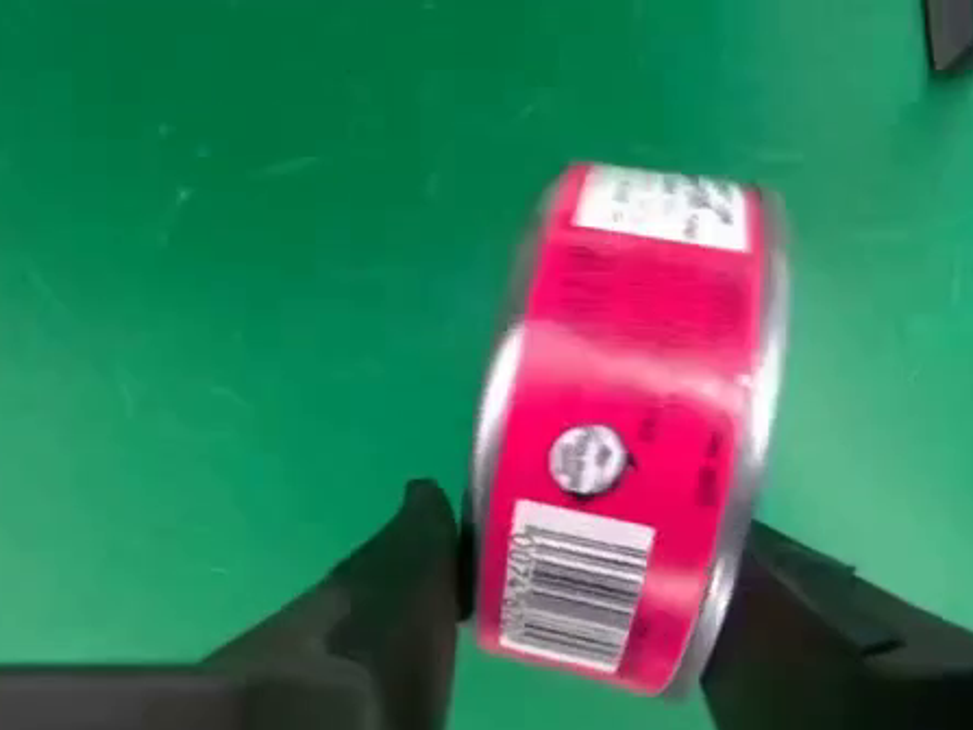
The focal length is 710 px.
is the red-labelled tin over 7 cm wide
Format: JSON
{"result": false}
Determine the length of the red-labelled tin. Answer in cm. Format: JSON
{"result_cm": 6.4}
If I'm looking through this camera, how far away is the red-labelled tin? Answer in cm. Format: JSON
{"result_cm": 7.5}
